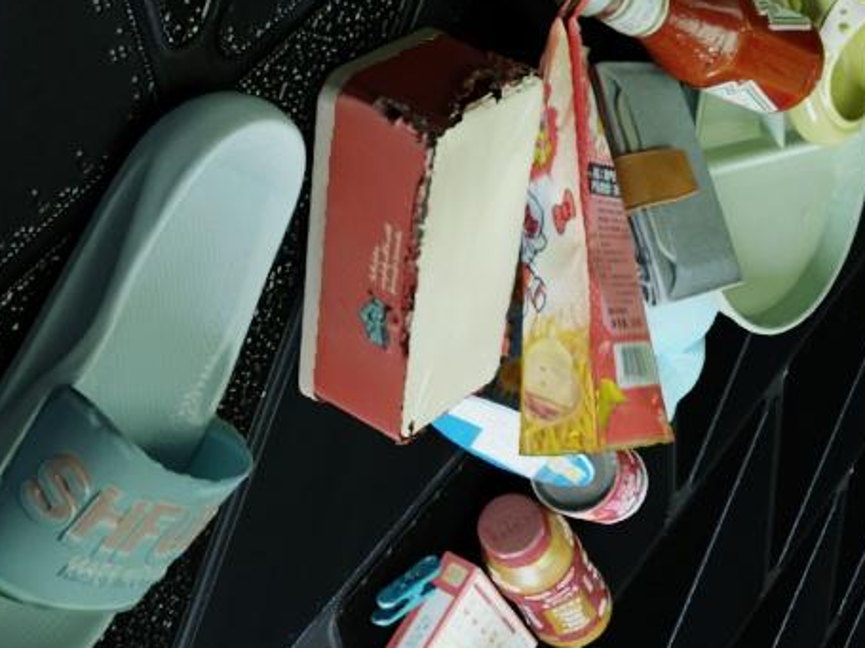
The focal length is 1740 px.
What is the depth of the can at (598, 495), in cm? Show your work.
Endpoints: (533, 494), (647, 471)
True size ≈ 7.1 cm
Size in pixels = √((647 - 533)² + (494 - 471)²) = 116 px
Distance = focal length · true size / size in pixels = 1740 · 7.1 / 116 = 106.5 cm
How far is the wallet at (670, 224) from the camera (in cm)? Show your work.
Endpoints: (636, 62), (697, 298)
True size ≈ 12.9 cm
Size in pixels = √((697 - 636)² + (298 - 62)²) = 244 px
Distance = focal length · true size / size in pixels = 1740 · 12.9 / 244 = 92.0 cm
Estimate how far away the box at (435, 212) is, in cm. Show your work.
Endpoints: (445, 34), (380, 433)
True size ≈ 17.9 cm
Size in pixels = √((445 - 380)² + (433 - 34)²) = 404 px
Distance = focal length · true size / size in pixels = 1740 · 17.9 / 404 = 77.1 cm
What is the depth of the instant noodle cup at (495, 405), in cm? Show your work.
Endpoints: (463, 400), (590, 485)
True size ≈ 8.0 cm
Size in pixels = √((590 - 463)² + (485 - 400)²) = 153 px
Distance = focal length · true size / size in pixels = 1740 · 8.0 / 153 = 91.0 cm
